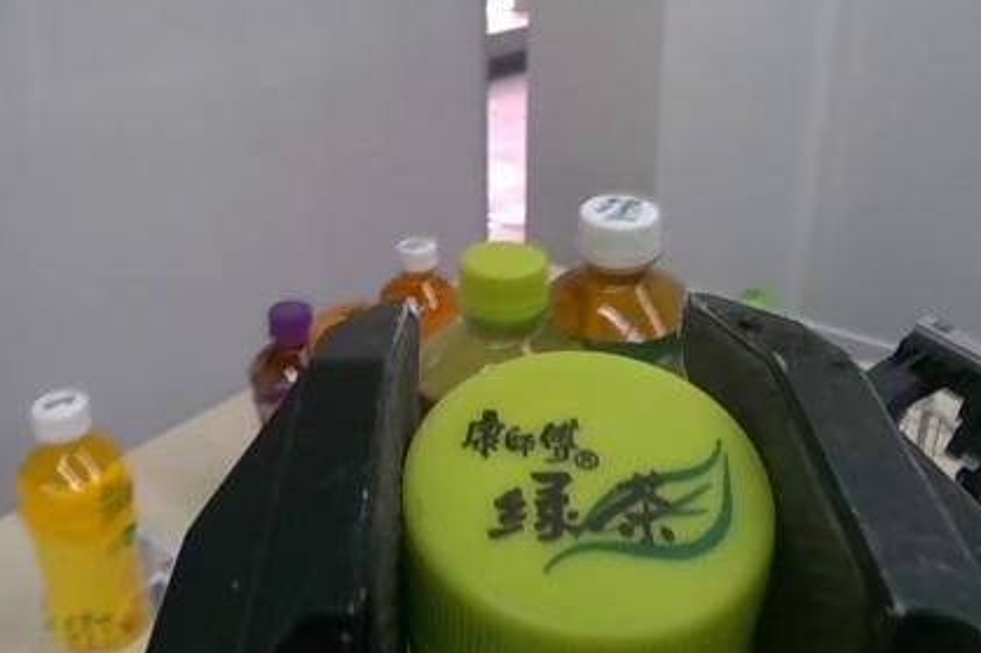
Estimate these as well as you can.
The yellow bottle at (78, 513) and the white cap at (619, 225): which one is nearer to the camera?
(a) the white cap (b) the yellow bottle
(a) the white cap
How much is the width of the white cap at (619, 225)?
(a) 6 cm (b) 3 cm
(b) 3 cm
